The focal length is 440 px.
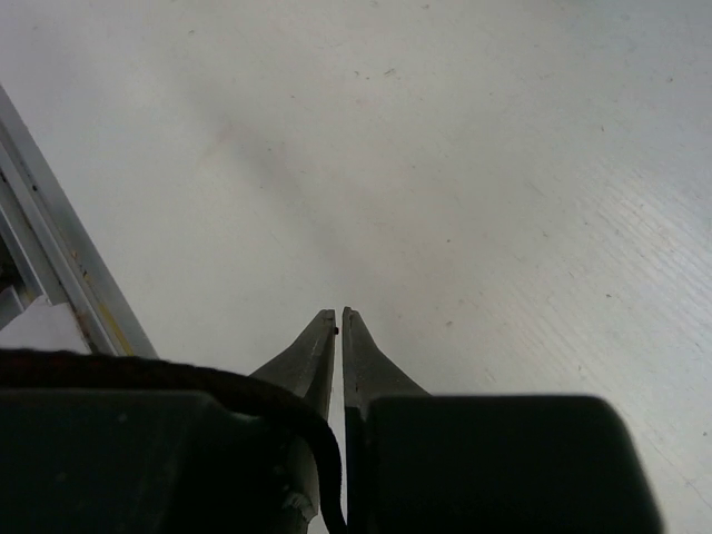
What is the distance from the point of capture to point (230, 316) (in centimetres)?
23.9

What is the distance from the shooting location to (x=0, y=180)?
1.027 feet

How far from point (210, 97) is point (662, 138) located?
0.825 ft

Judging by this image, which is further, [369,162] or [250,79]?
[250,79]

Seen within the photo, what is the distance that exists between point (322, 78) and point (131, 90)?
136 millimetres

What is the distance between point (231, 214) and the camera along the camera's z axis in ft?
0.83

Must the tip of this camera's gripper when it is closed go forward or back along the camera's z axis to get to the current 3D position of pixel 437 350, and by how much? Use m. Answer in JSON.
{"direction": "forward", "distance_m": 0.059}

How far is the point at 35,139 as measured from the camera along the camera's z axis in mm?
305

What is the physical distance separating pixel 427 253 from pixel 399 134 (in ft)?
0.23

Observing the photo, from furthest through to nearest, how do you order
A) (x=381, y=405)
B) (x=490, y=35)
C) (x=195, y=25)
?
(x=195, y=25) → (x=490, y=35) → (x=381, y=405)

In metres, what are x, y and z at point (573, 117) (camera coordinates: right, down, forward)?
(0.109, -0.078, 0.216)

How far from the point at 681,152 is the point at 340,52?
186 mm

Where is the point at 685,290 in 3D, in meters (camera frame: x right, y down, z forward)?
(0.144, 0.008, 0.189)

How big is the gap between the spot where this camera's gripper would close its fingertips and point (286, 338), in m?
0.09

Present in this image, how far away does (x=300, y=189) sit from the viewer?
0.802 feet

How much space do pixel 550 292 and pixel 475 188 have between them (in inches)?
2.46

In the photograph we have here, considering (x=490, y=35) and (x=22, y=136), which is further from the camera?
(x=22, y=136)

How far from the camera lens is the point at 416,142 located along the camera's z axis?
0.23 metres

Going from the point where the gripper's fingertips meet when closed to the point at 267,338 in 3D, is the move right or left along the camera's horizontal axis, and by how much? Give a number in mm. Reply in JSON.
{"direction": "left", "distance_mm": 41}

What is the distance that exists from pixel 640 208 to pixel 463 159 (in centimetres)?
8.5

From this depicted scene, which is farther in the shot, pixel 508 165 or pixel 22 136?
pixel 22 136

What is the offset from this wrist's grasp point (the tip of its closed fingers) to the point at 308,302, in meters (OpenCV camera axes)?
(-0.019, -0.002, 0.080)

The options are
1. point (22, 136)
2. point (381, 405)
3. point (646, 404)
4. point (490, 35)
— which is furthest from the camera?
point (22, 136)

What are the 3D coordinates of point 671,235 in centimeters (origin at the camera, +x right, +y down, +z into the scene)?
(14.2, -1.7, 19.5)

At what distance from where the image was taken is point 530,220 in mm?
211

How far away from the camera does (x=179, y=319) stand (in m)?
0.25

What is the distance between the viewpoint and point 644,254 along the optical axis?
19.6 cm
